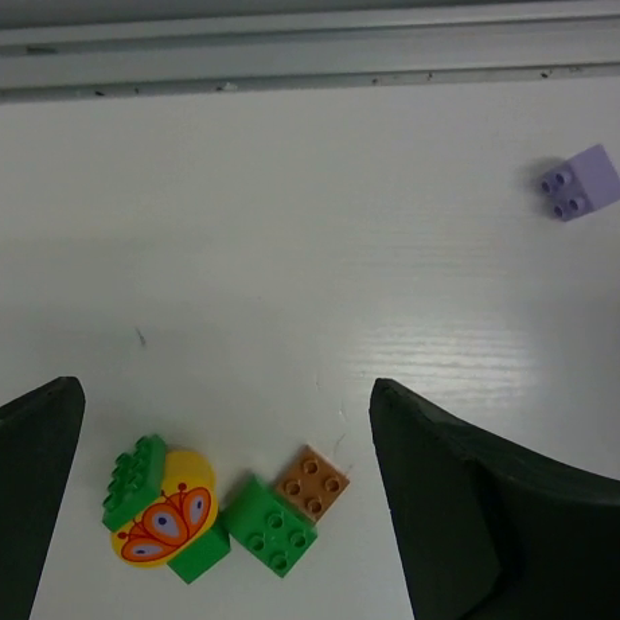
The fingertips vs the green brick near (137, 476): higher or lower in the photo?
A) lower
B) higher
B)
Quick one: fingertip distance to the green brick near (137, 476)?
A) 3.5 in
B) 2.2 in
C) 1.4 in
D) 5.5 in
D)
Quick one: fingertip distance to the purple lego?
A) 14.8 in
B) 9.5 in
B)
